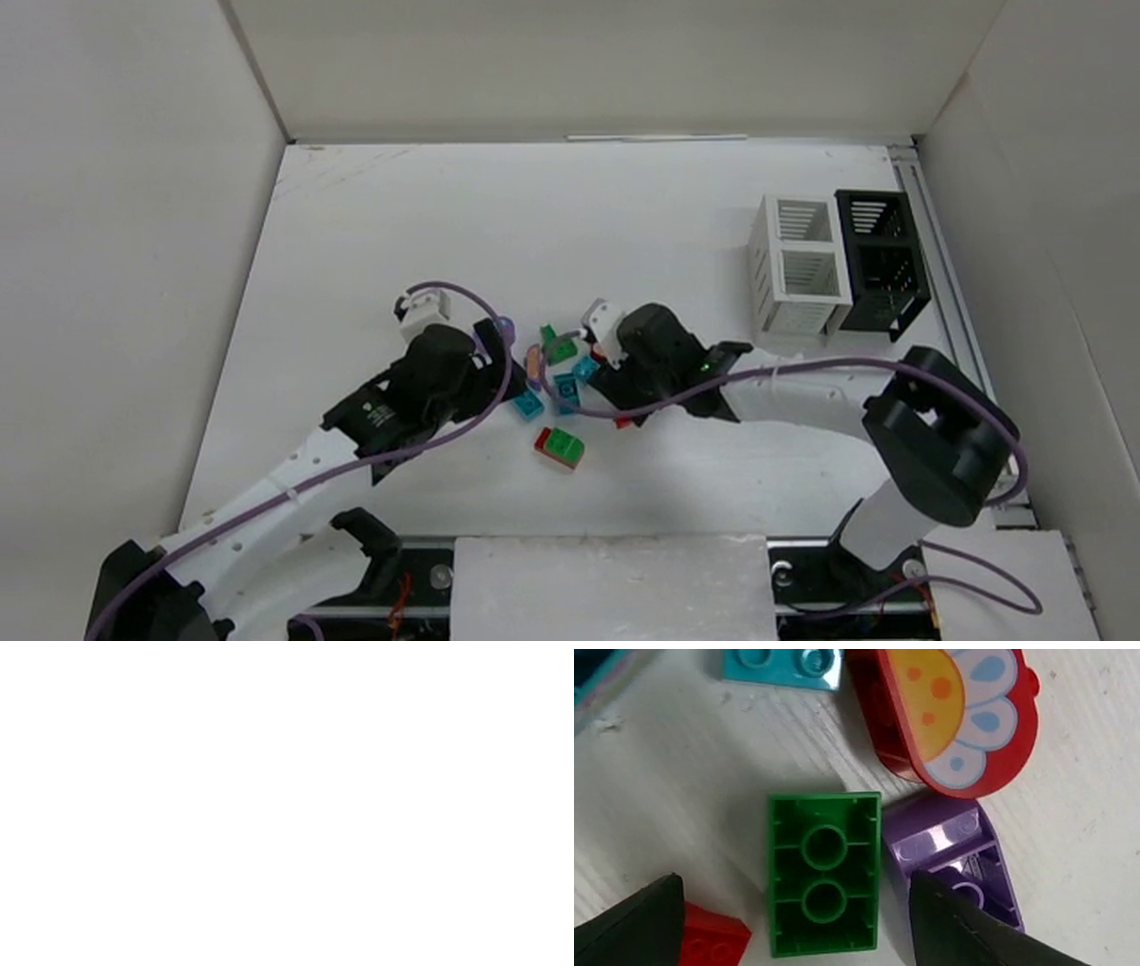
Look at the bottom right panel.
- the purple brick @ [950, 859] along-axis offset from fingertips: 0.012 metres.
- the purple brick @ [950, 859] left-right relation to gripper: Right.
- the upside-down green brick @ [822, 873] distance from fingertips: 0.011 metres.
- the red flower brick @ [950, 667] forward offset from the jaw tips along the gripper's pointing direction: 0.037 metres.
